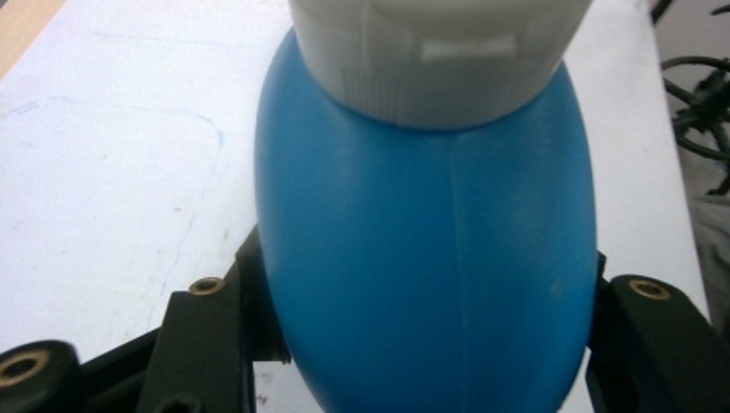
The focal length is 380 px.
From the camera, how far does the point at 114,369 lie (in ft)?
0.216

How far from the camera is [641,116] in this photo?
10.05 inches

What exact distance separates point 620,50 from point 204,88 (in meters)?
0.318

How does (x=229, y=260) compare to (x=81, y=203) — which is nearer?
(x=229, y=260)

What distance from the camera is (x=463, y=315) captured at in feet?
0.212

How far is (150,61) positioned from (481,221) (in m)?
0.324

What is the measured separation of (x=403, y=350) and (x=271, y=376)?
0.155 meters

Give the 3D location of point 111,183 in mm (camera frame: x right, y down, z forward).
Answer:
(-172, -16, 250)

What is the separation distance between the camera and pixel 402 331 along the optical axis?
2.58 inches

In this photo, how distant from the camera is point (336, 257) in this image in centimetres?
6.9

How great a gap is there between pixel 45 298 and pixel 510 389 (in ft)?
0.869

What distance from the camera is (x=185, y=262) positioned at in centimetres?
22.4

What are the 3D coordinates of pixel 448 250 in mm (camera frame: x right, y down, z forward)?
(15, 8, 65)

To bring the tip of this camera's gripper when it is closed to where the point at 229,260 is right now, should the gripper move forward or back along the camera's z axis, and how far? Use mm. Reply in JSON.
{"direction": "forward", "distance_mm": 109}

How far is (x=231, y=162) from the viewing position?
0.253 metres

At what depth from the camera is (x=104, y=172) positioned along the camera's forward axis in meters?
0.254

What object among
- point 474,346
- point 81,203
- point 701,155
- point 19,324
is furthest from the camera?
point 701,155

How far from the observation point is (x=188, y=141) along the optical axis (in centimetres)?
26.1

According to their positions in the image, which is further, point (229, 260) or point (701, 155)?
point (701, 155)

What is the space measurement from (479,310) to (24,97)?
373 mm

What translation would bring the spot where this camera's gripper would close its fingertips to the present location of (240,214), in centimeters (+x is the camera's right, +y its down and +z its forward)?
(-8.9, -0.3, 12.2)

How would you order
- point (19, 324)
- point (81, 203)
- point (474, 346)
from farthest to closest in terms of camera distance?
point (81, 203)
point (19, 324)
point (474, 346)

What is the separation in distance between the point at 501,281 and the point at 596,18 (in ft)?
1.081

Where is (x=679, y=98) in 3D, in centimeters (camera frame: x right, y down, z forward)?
(77.4, -26.7, 91.5)

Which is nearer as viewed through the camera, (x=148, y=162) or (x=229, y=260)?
(x=229, y=260)

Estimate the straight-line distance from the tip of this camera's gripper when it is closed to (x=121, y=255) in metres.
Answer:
0.198

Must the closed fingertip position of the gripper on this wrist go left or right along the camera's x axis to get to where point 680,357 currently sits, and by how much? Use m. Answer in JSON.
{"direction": "right", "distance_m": 0.038}
